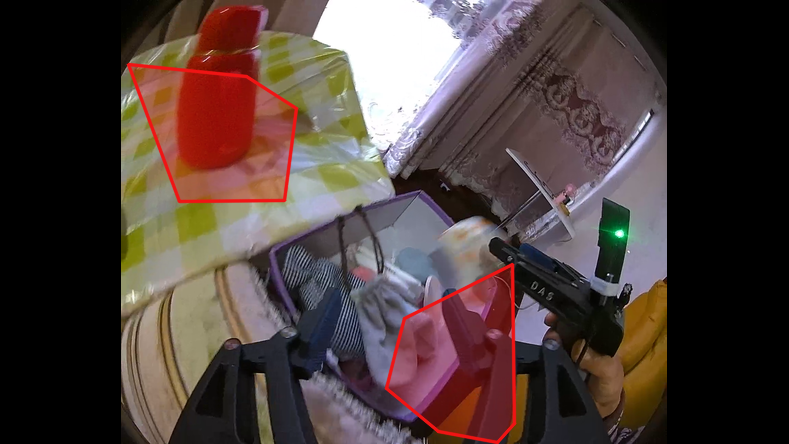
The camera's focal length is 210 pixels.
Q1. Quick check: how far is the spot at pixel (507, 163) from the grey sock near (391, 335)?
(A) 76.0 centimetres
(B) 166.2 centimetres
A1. B

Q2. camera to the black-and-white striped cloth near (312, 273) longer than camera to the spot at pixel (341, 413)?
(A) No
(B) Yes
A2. B

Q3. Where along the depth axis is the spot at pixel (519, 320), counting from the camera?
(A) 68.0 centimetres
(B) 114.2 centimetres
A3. B

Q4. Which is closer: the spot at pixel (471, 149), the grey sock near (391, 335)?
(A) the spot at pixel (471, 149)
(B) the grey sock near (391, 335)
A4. B

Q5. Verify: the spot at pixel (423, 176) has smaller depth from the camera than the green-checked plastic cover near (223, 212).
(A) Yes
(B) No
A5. B

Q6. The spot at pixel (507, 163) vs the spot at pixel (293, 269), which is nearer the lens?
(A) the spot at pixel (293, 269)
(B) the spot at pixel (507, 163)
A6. A

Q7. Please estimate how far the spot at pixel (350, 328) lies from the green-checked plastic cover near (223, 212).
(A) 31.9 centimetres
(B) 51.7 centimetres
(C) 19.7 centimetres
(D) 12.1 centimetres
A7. C

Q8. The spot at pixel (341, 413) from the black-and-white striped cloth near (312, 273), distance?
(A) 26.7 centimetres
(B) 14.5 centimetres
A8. B

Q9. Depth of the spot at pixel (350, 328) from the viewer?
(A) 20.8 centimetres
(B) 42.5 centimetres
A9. A

